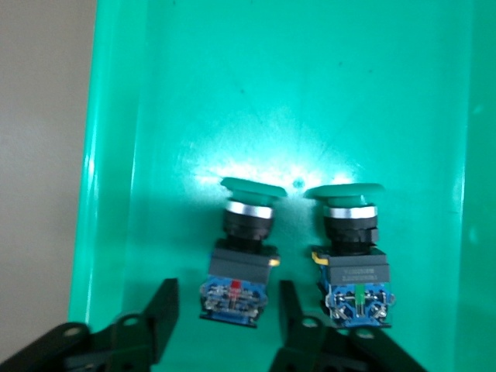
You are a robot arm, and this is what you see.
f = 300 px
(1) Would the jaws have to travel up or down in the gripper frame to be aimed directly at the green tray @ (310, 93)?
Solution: It's up in the gripper's frame.
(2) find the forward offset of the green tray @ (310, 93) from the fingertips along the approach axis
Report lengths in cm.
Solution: 4.2 centimetres along the approach axis.
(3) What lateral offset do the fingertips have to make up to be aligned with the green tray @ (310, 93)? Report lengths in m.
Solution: Approximately 0.050 metres to the right.
